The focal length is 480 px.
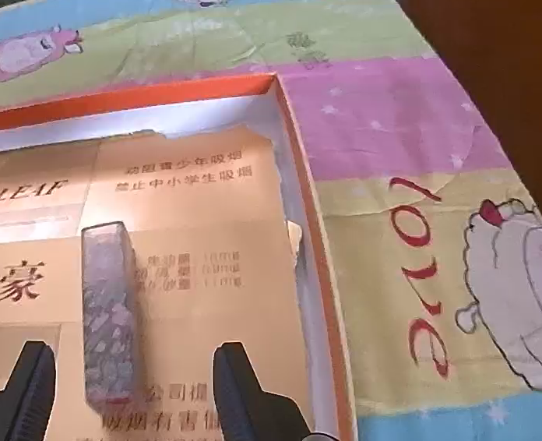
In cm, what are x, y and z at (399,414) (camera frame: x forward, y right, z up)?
(17.1, 5.3, -7.2)

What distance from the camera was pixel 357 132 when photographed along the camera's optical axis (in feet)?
0.939

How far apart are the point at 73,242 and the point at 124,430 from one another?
100 mm

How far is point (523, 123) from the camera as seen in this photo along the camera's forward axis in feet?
2.036

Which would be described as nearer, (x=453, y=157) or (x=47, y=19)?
(x=453, y=157)

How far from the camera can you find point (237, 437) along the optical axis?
92 mm

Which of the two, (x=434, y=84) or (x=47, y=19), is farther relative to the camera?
(x=47, y=19)

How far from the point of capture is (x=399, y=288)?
21.0cm

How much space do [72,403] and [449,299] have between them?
16.7cm

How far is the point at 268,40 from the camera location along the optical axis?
374 millimetres

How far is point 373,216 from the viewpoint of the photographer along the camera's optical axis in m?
0.239

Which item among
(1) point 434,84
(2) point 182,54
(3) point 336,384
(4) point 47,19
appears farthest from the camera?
(4) point 47,19

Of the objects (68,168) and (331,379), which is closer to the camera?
(331,379)

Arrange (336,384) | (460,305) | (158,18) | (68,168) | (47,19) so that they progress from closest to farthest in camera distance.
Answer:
(336,384) < (460,305) < (68,168) < (158,18) < (47,19)

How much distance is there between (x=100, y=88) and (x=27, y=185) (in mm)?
110

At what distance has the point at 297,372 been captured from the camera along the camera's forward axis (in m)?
0.180

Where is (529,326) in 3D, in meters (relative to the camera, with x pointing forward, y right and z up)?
(0.196, 0.123, -0.046)

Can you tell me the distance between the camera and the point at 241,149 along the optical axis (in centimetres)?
26.5

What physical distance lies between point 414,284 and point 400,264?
0.040ft

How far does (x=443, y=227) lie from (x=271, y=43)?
0.213 metres

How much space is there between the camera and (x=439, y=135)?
0.286 metres

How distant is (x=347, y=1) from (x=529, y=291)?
1.089 ft

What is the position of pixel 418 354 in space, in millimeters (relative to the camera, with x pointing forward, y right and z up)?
(188, 63, -53)
